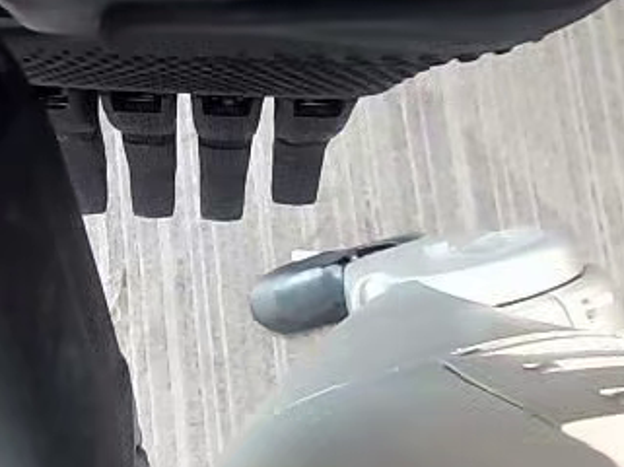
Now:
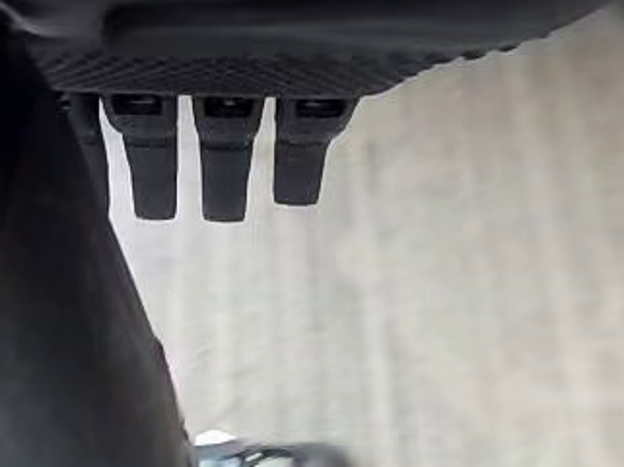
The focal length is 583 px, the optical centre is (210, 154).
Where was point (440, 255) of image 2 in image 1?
hidden
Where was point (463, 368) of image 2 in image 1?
[553, 134]
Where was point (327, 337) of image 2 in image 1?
[408, 127]
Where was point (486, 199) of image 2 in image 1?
out of view
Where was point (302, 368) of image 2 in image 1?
[386, 160]
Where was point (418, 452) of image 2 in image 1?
[511, 218]
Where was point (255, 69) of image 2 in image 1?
on the gripper
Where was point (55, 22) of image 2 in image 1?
on the gripper
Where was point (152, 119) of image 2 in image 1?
on the gripper
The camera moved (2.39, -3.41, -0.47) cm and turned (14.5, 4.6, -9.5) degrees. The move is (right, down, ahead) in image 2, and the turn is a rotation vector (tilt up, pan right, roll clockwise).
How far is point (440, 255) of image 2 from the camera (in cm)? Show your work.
Match in image 1: hidden, so can't triangulate
Estimated depth: about 62.1 cm
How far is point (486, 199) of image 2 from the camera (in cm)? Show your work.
Match in image 1: out of view, so can't triangulate
Estimated depth: about 64.0 cm
